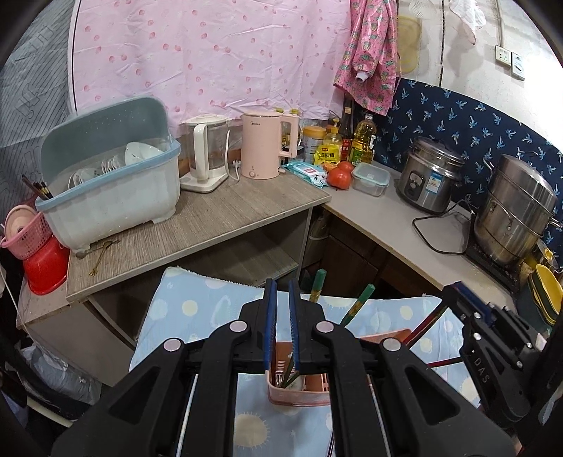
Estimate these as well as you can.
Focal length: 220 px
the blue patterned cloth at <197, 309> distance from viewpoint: 15.1 inches
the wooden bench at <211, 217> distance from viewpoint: 21.5 inches
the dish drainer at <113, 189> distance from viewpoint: 14.1 inches
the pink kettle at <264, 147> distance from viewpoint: 27.1 inches
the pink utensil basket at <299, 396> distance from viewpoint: 7.7 inches
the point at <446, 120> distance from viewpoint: 26.9 inches
